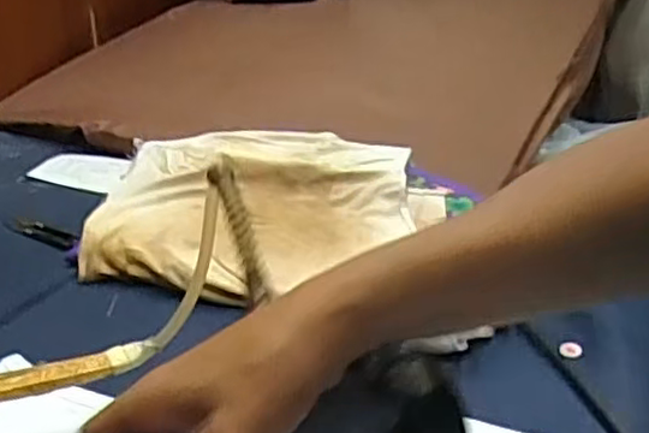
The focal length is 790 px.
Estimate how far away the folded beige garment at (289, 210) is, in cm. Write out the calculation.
Edges: (81, 231), (415, 229)
True size ≈ 32.8 cm
Apparent size = √((415 − 81)² + (231 − 229)²) = 334 px
Distance from the camera = focal length × true size / apparent size = 790 × 32.8 / 334 = 77.6 cm
